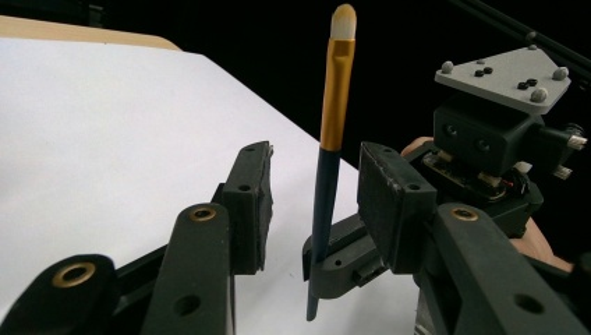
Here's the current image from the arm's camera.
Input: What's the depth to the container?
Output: No container in view, so I can't say.
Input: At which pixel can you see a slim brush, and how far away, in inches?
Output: [335, 105], 3.7 inches
